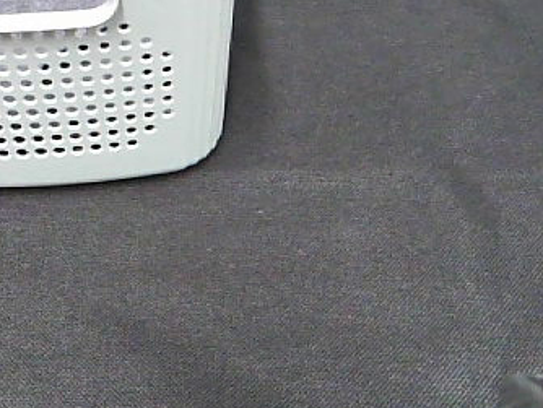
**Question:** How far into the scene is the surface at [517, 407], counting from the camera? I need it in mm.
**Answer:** 117 mm

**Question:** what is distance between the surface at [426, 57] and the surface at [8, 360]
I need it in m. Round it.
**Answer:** 0.34 m

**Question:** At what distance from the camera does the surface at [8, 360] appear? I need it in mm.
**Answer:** 384 mm

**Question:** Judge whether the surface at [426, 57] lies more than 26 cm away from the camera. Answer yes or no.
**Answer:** yes

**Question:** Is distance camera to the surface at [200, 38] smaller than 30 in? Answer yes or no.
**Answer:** yes

